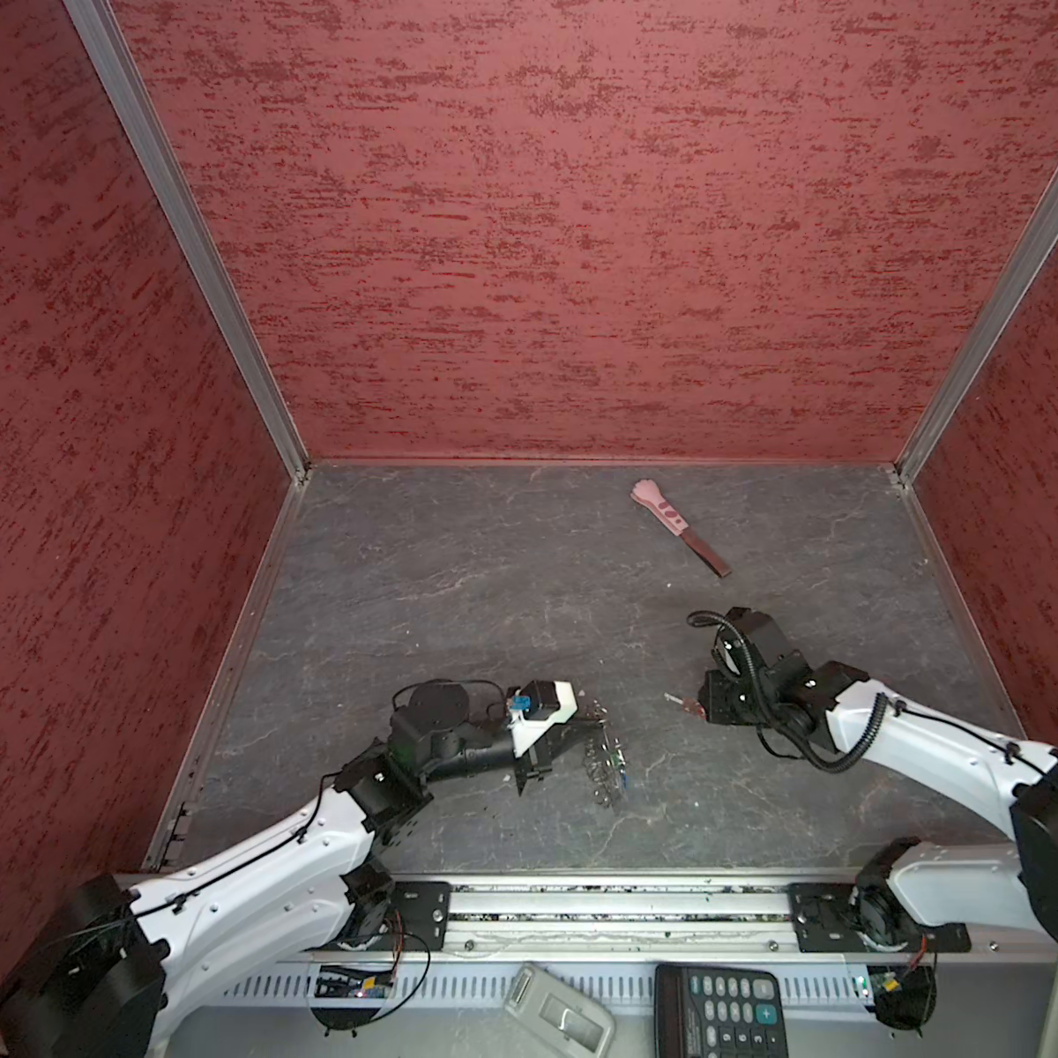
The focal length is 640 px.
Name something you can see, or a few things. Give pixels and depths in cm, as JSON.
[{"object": "grey plastic device", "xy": [571, 1019], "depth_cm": 68.3}, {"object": "aluminium front rail", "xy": [494, 918], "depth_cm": 76.4}, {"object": "black calculator", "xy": [699, 1011], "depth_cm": 67.6}, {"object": "pink handled knife", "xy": [645, 492], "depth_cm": 115.3}]
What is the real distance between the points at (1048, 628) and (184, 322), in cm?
131.8
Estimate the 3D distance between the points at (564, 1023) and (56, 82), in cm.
115.5
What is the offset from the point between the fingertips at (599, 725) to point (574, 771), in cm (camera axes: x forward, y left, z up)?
14.4, 2.8, -10.9
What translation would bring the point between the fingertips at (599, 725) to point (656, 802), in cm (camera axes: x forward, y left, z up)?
11.8, -8.0, -13.9
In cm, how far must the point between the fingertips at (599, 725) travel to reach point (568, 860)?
21.2
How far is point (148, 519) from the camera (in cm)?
83.4
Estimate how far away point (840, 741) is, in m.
0.61
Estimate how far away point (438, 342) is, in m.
1.06
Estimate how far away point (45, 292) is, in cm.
67.7
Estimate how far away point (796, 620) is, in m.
1.02
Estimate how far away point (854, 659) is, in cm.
98.4
